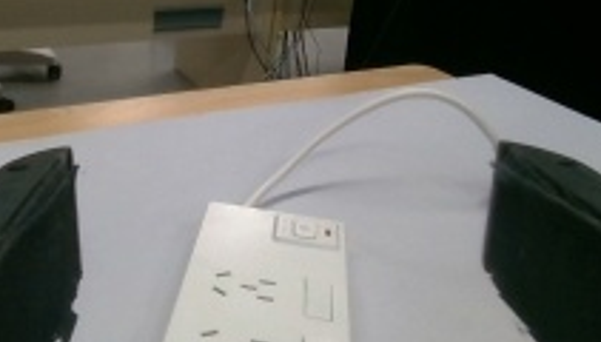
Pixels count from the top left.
Q: please estimate depth for point (471, 49)
A: 1445 millimeters.
Q: Need depth of point (7, 84) from the camera.
A: 1907 millimeters.
Q: Depth to point (272, 9), please.
A: 1768 millimeters.
Q: What's the depth to point (263, 277)?
A: 324 millimeters.
Q: is point (417, 235) nearer to camera compared to point (474, 189)
Return a boolean.
A: True
Q: Is point (263, 121) more distant from the camera than 970 millimeters? Return a boolean.
A: False
